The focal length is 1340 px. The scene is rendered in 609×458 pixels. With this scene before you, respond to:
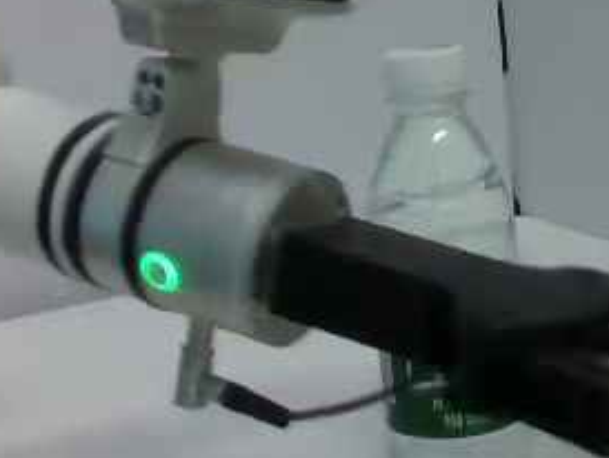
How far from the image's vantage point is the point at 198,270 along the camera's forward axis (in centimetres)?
41.3

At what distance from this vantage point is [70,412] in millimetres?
696

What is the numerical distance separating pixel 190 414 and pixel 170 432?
0.064ft

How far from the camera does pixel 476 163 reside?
517 mm

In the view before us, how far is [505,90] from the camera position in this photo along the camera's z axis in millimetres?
992

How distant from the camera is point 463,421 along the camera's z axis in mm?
519

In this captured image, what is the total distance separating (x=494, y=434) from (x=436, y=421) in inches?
0.94

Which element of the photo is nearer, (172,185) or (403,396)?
(172,185)

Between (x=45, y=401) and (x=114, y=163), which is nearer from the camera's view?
(x=114, y=163)

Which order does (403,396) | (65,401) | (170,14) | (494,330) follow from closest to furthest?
(494,330)
(170,14)
(403,396)
(65,401)

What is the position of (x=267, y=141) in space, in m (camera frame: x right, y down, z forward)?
(-0.025, -0.061, 0.944)

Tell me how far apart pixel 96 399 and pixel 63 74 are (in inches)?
10.34

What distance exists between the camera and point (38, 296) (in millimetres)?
918

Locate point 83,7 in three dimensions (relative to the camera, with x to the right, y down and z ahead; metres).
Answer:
(-0.140, -0.142, 0.885)

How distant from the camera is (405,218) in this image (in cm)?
51.4

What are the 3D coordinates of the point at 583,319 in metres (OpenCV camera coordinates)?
(0.078, 0.026, 0.376)

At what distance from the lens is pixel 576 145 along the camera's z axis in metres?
0.92

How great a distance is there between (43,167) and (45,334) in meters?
0.41

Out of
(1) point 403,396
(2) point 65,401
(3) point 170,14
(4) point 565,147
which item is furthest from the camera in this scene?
(4) point 565,147

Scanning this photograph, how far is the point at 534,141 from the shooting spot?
3.195 ft

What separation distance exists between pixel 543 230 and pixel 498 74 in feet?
0.41

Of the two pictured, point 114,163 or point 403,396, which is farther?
point 403,396
